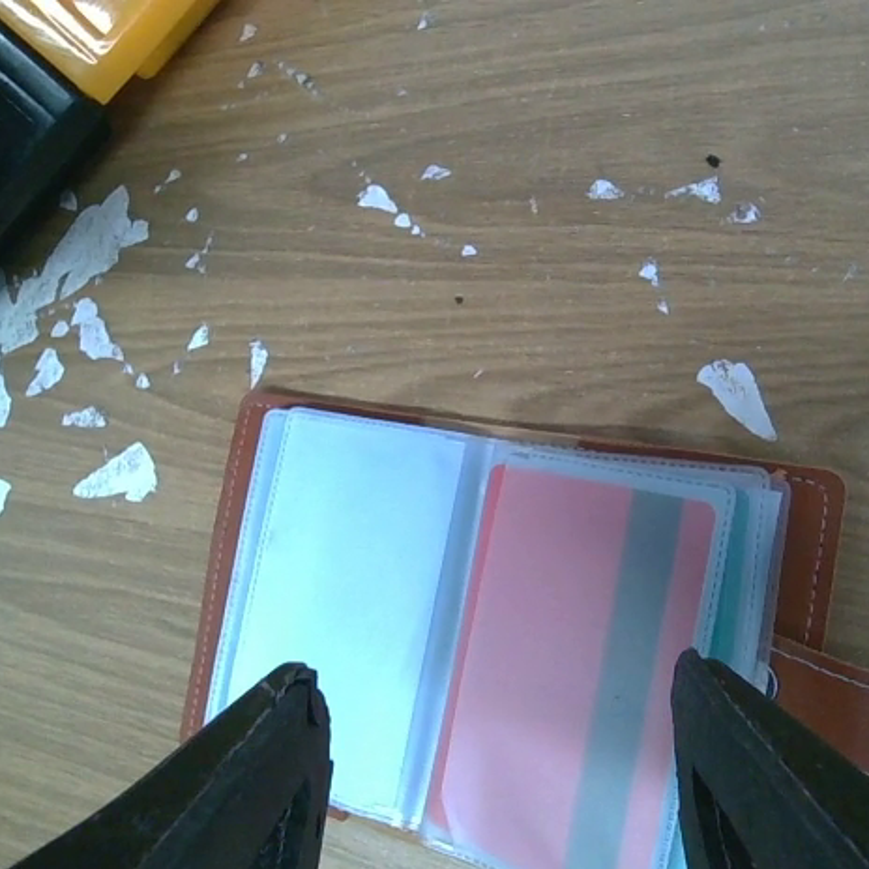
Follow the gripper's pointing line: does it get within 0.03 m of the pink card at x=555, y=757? No
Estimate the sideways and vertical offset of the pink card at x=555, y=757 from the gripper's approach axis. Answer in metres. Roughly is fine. Move 0.01 m to the right and 0.06 m down.
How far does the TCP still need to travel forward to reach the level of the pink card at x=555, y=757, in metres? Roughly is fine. Roughly 0.04 m ahead of the tips.
